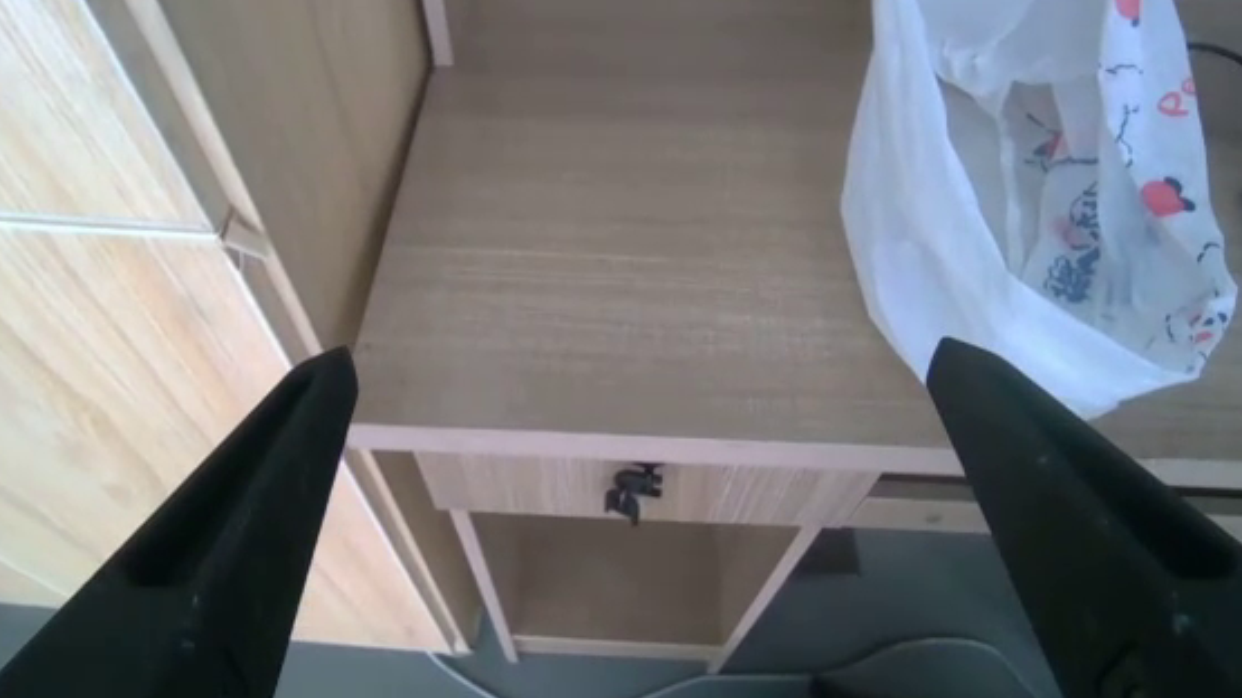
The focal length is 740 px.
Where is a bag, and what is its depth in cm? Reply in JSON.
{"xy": [1019, 186], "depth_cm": 50.6}
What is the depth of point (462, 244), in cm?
47.9
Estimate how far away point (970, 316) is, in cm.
35.5
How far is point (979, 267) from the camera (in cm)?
34.5
